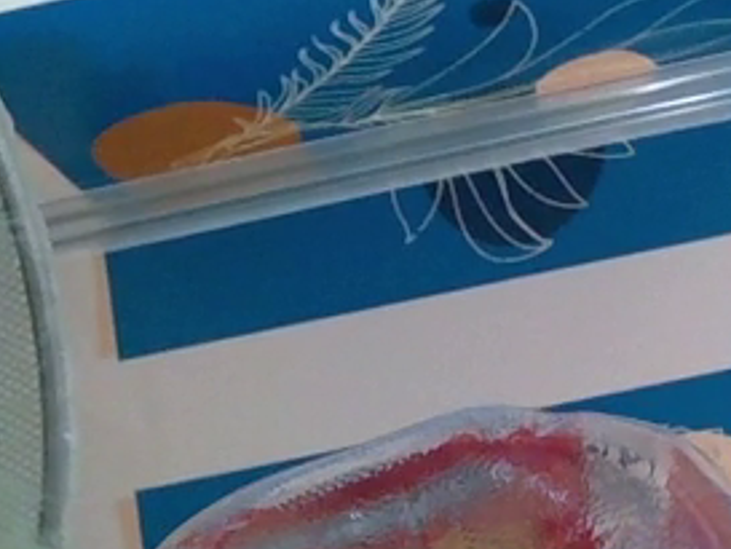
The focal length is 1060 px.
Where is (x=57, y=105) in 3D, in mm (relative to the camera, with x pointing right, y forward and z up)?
(-215, 777, 118)

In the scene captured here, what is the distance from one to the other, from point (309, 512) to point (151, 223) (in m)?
0.843

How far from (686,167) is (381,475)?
2.703 feet

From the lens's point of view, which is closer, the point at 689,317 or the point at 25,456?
the point at 25,456

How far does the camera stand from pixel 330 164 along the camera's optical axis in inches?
35.34

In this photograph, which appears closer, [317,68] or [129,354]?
[317,68]

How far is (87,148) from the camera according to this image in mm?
843

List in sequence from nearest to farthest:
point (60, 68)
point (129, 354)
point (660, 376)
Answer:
point (60, 68) < point (660, 376) < point (129, 354)

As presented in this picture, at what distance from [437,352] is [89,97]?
32.7 cm

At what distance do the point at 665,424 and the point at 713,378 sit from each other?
0.178 feet

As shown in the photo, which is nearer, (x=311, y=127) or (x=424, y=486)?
(x=424, y=486)

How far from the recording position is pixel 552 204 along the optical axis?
88.1 cm

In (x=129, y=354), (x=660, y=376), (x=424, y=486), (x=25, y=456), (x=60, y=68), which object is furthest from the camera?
(x=129, y=354)

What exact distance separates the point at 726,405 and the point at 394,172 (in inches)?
13.16

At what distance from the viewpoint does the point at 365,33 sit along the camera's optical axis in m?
0.752

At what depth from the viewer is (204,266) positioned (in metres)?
0.915

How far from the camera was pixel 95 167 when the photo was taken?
34.41 inches

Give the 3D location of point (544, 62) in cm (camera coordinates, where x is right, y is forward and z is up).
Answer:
(14.1, 82.6, 16.4)

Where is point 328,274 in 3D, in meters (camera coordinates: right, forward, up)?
(-0.030, 0.896, -0.001)

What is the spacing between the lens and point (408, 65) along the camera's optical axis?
2.620 ft

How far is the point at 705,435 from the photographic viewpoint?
810 mm

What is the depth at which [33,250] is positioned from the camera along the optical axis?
14.81 inches

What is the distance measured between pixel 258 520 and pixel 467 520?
20 mm
